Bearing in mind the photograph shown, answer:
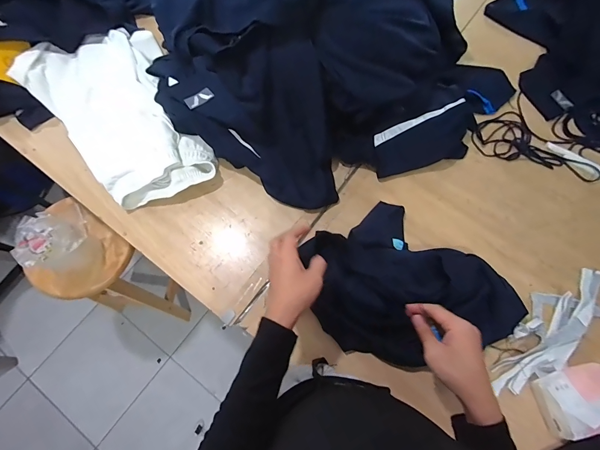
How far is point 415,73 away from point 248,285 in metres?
0.549

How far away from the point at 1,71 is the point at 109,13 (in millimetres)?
285

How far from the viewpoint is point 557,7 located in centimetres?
85.2

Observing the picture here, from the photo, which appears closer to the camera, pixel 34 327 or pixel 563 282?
pixel 563 282

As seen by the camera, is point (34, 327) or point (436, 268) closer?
point (436, 268)

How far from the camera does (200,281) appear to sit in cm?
66.3

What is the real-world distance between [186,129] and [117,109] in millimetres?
196

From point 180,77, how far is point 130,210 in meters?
0.305

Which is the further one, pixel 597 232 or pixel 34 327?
pixel 34 327

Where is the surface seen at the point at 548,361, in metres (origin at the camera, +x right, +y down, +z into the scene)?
(0.461, 0.253, 0.602)

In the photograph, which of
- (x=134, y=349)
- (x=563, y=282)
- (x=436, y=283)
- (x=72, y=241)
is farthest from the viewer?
(x=134, y=349)

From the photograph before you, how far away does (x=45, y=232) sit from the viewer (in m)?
0.737

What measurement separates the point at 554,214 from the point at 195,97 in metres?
0.811

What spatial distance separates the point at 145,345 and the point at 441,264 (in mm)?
1300

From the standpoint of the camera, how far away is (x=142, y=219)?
2.335 feet

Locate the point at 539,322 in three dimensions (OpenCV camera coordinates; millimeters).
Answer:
(467, 190, 635)

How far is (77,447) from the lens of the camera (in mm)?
1317

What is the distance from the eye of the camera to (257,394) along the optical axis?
445mm

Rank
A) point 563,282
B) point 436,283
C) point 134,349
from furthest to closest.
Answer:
point 134,349 > point 563,282 > point 436,283

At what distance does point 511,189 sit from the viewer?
0.732m

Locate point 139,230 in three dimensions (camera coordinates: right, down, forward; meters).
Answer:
(-0.346, 0.012, 0.701)

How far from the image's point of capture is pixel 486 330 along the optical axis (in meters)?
0.566

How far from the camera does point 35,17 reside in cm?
77.7
